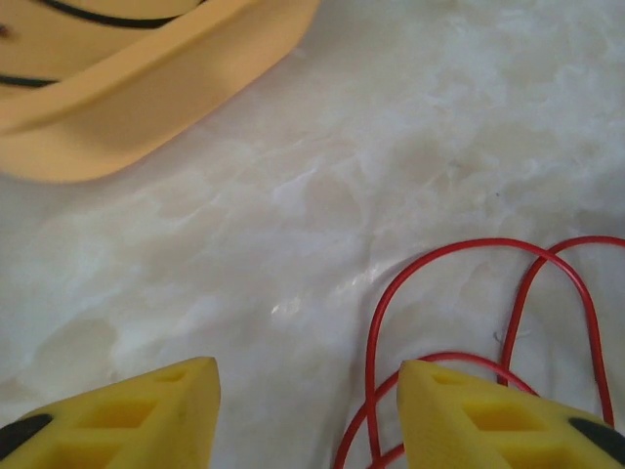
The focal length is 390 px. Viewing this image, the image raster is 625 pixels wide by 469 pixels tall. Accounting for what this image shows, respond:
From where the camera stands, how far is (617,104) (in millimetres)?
187

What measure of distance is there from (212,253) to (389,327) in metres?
0.071

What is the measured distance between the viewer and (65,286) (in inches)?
4.95

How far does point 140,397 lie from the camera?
7.2 centimetres

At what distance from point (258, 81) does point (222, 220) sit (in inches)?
2.31

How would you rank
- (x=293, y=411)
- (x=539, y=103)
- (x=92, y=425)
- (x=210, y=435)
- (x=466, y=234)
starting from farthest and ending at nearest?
(x=539, y=103)
(x=466, y=234)
(x=293, y=411)
(x=210, y=435)
(x=92, y=425)

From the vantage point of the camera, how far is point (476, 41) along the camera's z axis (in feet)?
0.584

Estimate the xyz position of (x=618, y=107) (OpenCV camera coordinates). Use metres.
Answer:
(0.154, -0.064, 0.187)

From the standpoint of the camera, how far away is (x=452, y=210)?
0.159 m

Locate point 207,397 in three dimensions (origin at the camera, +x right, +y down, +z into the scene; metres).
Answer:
(-0.022, 0.036, 0.086)

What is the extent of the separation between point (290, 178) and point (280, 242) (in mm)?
25

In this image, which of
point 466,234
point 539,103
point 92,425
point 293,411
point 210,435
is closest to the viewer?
point 92,425

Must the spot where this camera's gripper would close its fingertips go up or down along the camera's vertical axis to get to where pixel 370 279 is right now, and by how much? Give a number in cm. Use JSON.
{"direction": "up", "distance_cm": 1.8}

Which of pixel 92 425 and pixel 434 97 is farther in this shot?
pixel 434 97

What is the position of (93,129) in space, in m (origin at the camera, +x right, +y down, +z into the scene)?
(-0.051, -0.026, 0.090)

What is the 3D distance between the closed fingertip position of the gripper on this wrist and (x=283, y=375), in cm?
4.3

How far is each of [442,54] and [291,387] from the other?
156mm

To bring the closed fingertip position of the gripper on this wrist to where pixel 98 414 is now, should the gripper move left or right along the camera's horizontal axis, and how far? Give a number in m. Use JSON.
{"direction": "left", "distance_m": 0.038}

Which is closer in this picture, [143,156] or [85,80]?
[85,80]

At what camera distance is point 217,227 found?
0.139 meters

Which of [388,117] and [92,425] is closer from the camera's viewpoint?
[92,425]

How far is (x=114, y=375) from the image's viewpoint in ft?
0.406

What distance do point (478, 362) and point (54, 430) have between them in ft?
0.449

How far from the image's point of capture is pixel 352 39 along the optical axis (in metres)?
0.165

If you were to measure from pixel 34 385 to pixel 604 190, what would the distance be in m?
0.240

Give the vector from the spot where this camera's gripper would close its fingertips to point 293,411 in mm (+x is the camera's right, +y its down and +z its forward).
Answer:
(-5, 26, 38)

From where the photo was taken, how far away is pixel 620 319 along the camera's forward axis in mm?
164
